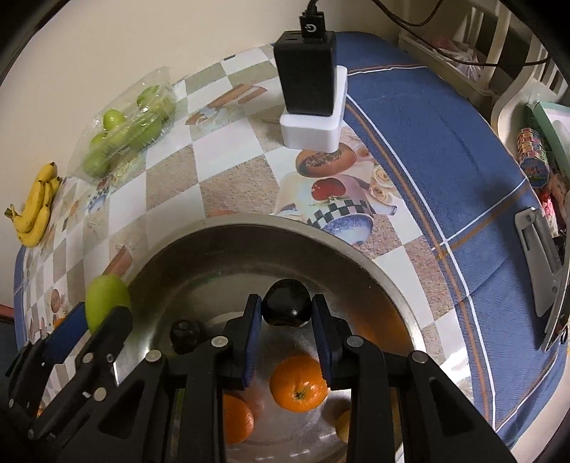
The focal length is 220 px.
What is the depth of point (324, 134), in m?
0.154
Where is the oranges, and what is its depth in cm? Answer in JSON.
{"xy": [298, 384], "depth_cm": 10.2}
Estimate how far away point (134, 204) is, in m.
0.197
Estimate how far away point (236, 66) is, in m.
0.241
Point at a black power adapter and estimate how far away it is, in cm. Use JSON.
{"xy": [307, 72], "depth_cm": 11.1}
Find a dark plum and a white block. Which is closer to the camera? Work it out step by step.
Dark plum: at (286, 306), depth ~ 11.0 cm
White block: at (315, 123), depth ~ 15.1 cm
Compare the depths: 11.0 < 15.1
Closer: dark plum
